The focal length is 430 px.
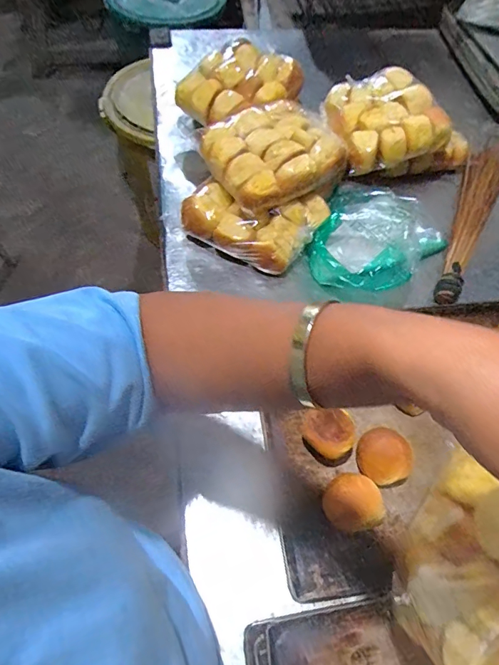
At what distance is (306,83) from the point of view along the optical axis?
939mm

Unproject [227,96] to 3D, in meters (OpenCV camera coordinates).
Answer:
(-0.036, -0.374, 0.678)

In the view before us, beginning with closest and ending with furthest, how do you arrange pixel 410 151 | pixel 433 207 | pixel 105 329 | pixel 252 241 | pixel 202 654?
pixel 105 329 < pixel 202 654 < pixel 252 241 < pixel 410 151 < pixel 433 207

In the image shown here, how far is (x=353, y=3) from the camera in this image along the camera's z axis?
40.88 inches

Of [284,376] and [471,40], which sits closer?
[284,376]

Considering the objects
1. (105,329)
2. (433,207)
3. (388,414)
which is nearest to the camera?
(105,329)

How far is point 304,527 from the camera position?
0.47 m

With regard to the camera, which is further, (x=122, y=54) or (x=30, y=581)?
(x=122, y=54)

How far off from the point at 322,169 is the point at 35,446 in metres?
0.52

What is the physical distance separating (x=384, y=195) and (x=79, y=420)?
1.881 ft

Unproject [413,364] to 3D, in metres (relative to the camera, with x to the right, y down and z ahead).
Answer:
(0.063, 0.013, 0.166)

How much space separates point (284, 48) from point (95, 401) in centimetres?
91.7

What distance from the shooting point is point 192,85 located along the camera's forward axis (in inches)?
26.89

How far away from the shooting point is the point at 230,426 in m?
0.52

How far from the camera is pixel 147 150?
4.488 ft

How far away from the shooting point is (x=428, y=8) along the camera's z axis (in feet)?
3.61

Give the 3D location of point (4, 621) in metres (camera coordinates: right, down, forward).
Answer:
(-0.107, 0.126, 0.187)

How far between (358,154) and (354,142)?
20 millimetres

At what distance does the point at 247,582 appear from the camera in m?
0.44

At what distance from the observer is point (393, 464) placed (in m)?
0.47

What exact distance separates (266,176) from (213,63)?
0.25 metres

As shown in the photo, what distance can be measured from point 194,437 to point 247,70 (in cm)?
55.9

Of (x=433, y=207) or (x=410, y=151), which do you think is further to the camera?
(x=433, y=207)
